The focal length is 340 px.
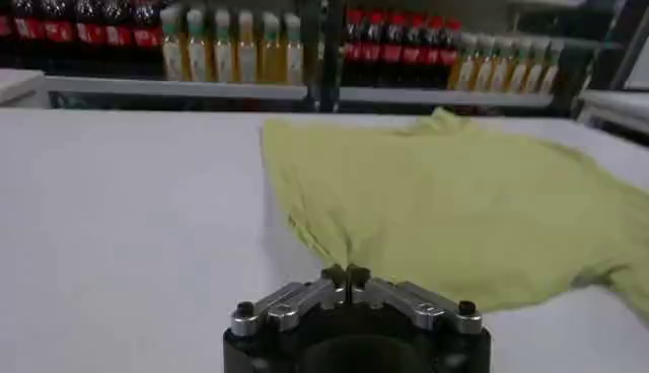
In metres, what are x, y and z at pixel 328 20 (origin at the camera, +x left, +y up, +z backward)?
(-0.007, 0.477, -0.936)

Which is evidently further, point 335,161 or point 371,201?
point 335,161

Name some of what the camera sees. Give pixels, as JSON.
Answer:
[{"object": "T-shirt", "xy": [477, 203]}]

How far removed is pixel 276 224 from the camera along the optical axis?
1.051ft

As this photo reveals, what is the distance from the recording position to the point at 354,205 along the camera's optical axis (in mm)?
360

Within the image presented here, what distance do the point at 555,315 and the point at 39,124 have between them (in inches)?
25.48

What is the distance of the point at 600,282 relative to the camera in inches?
11.41

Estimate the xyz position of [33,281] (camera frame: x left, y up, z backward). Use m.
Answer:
(0.204, -0.063, -0.233)

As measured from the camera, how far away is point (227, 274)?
0.846 feet

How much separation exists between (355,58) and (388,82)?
0.514ft

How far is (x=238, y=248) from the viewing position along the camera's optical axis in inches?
11.21

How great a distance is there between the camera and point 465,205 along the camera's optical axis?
0.376m

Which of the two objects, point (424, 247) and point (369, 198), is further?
point (369, 198)

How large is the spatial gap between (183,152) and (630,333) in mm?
477

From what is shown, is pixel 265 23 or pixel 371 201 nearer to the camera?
pixel 371 201

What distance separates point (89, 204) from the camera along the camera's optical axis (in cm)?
31.8

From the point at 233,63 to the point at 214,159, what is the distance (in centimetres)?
72.3

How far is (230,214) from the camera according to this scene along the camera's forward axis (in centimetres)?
32.6
